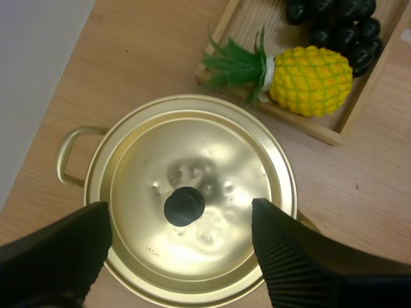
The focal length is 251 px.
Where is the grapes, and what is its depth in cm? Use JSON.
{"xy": [347, 26], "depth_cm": 21.2}
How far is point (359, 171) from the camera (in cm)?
25.7
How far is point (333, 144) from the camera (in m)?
0.25
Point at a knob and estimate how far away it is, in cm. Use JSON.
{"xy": [184, 205], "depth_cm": 17.2}
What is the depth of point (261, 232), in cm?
10.5
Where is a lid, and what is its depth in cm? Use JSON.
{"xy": [193, 155], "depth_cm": 19.9}
